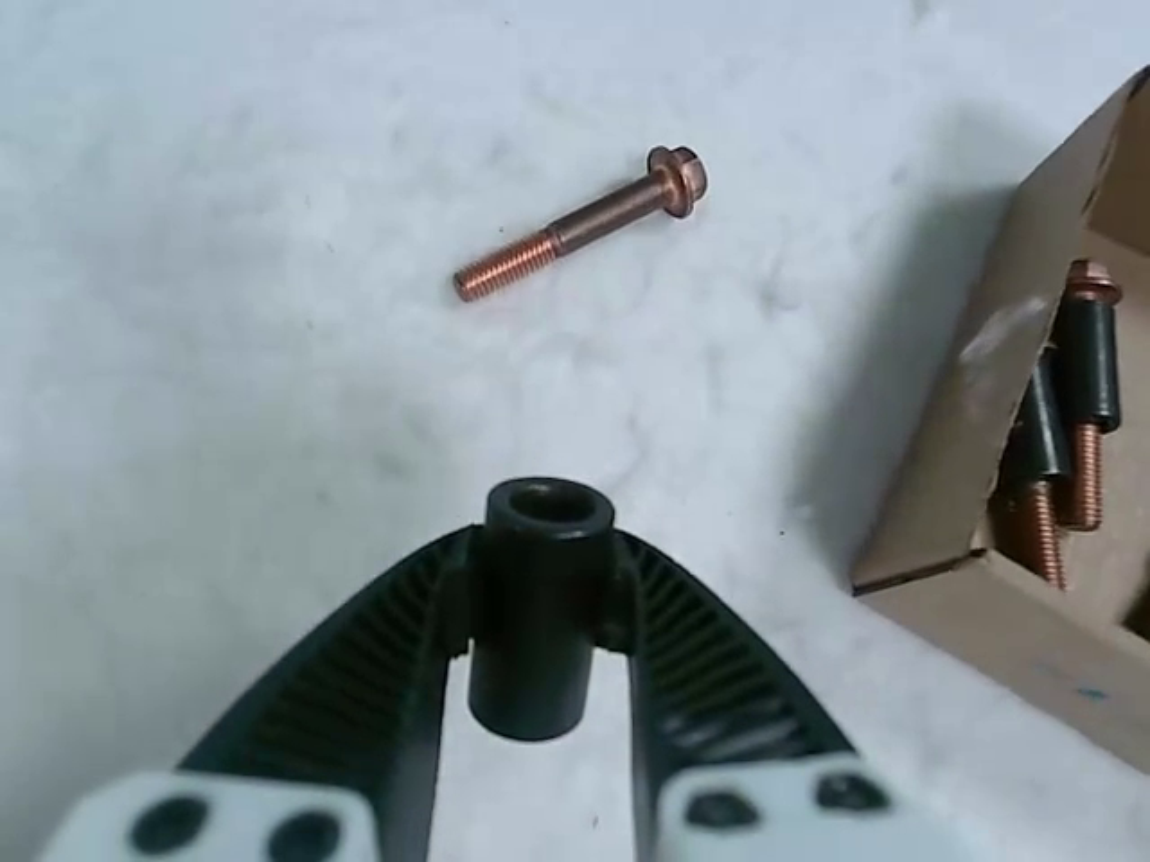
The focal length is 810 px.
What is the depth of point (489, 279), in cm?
21.1
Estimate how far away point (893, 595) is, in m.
0.19
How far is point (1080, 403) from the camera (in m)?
0.21
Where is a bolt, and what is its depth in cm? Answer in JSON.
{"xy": [672, 184], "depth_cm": 22.1}
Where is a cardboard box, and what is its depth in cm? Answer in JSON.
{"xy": [931, 570], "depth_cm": 16.9}
